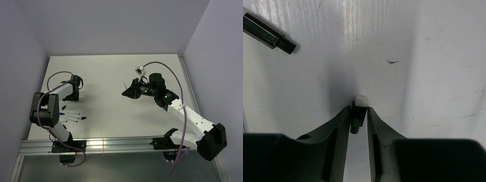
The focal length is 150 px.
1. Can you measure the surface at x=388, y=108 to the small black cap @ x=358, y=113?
About 0.036 m.
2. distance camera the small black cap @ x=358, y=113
About 0.146 m.
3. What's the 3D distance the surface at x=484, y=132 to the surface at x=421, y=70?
About 0.166 m.
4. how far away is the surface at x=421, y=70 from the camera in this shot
About 0.154 m.
